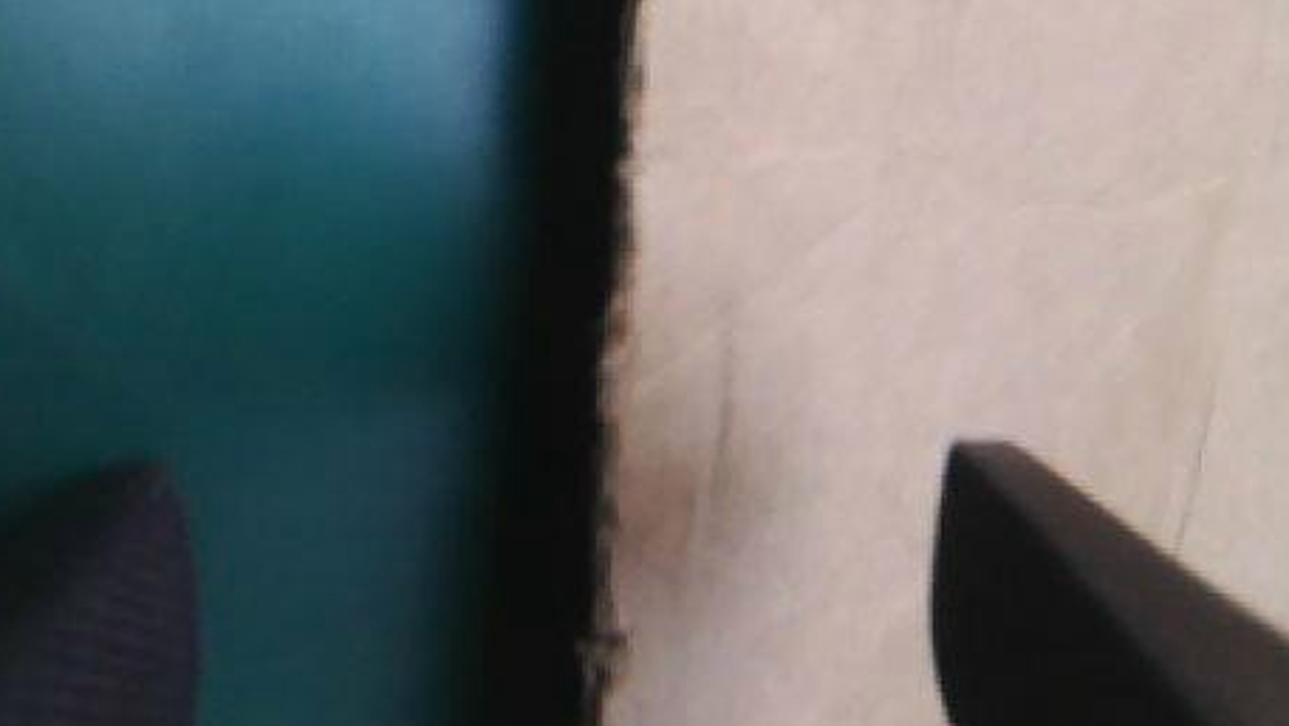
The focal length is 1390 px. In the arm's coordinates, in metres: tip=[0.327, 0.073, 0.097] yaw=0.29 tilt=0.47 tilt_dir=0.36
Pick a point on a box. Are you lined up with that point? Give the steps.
Box: at (1004, 103)
Where the gripper would land: (454, 456)
Offset right in the image ≈ 0.070 m
Offset up in the image ≈ 0.025 m
Image right, in the arm's axes = (cos(yaw), sin(yaw)) = (cos(0.29), sin(0.29)) = (0.958, 0.286)
Image up, in the arm's axes = (-sin(yaw), cos(yaw)) = (-0.286, 0.958)
Move = offset right · image right + offset up · image up = 0.070 · (0.958, 0.286) + 0.025 · (-0.286, 0.958) = (0.060, 0.044) m
New position = tip + move = (0.327, 0.073) + (0.060, 0.044) = (0.387, 0.117) m
Length of the move = √(0.060² + 0.044²) = 0.074 m
Lined up (within 0.02 m)? 0.074 ≥ 0.02, so no
